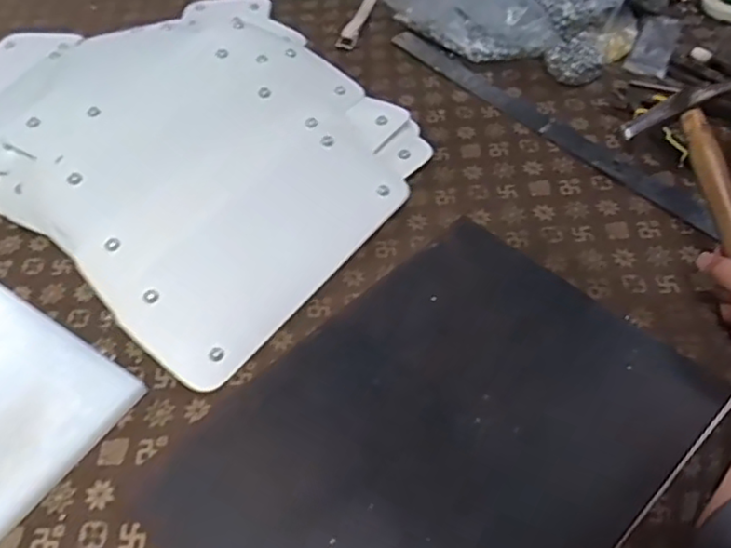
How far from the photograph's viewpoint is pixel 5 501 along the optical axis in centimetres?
51.7

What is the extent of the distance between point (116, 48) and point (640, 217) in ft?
2.078

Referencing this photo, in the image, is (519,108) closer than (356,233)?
No

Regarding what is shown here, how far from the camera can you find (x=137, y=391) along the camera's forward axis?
0.563m

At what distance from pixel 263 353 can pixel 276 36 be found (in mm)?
446

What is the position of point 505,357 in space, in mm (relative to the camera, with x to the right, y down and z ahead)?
(119, 71, 564)

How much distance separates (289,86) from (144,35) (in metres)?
0.251

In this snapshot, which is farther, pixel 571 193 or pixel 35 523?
pixel 571 193

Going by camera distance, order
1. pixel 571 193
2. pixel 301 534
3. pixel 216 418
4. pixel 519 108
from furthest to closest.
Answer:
pixel 519 108, pixel 571 193, pixel 216 418, pixel 301 534

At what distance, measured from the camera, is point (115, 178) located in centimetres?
64.4

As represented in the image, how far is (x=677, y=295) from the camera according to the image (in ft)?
1.949

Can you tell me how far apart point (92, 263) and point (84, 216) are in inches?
1.81

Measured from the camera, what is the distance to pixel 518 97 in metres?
0.797

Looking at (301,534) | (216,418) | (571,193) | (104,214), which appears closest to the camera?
(301,534)

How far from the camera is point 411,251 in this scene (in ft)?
2.153

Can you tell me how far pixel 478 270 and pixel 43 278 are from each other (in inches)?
16.67

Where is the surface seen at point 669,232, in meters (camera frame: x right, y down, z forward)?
(0.300, -0.041, 0.645)

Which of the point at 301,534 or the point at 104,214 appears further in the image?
the point at 104,214

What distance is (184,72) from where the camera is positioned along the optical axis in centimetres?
73.7

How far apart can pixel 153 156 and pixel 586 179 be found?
0.444 m

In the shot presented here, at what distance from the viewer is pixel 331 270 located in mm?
656

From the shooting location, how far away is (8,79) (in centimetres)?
86.2

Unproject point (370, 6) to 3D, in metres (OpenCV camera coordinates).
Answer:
(0.006, -0.355, 0.882)
